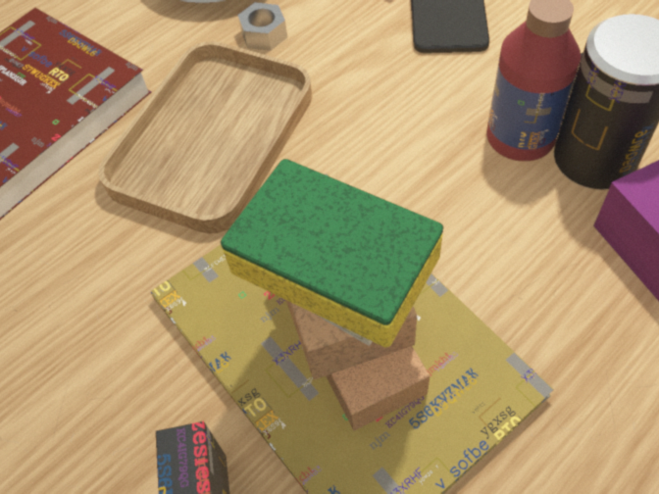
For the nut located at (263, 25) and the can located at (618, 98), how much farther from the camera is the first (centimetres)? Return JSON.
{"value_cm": 20.9}

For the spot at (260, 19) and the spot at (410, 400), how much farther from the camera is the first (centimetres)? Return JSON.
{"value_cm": 21.3}

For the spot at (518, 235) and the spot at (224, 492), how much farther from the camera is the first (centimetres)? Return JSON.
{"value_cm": 10.8}

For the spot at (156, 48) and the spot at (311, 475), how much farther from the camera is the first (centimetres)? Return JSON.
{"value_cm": 22.9}

